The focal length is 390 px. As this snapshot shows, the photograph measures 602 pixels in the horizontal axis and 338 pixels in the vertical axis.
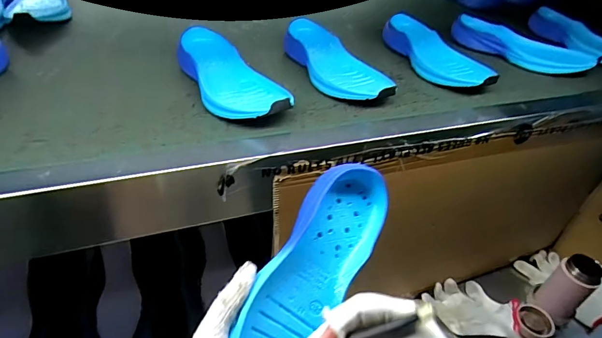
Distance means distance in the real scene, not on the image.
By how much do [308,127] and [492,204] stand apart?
0.503 m

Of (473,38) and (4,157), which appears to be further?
(473,38)

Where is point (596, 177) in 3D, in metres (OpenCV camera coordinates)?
(0.591, 0.018, 0.772)

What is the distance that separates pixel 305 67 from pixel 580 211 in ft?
2.241

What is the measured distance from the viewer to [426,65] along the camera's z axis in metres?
0.676

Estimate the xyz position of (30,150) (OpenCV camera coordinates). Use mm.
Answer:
(-306, -21, 438)

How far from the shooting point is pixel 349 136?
0.504 meters

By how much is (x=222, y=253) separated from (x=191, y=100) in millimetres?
425

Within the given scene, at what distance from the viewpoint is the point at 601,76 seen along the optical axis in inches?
27.83

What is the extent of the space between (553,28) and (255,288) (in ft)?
3.013

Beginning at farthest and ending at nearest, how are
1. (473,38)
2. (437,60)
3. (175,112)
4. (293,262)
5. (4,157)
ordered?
(473,38) > (437,60) > (175,112) > (4,157) > (293,262)

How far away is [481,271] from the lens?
2.855ft

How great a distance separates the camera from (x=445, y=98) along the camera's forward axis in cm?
62.0

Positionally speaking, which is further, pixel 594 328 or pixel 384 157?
pixel 594 328

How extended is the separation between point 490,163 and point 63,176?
2.412ft

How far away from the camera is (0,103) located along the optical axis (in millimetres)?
511

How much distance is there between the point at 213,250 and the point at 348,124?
0.479 meters

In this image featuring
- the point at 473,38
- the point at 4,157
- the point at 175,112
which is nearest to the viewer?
the point at 4,157

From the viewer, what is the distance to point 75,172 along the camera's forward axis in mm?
408

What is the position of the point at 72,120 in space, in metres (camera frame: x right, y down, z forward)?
(-0.291, -0.061, 0.494)

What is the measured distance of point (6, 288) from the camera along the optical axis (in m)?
0.744

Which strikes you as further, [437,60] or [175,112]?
[437,60]

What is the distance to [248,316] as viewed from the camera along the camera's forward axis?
343 mm
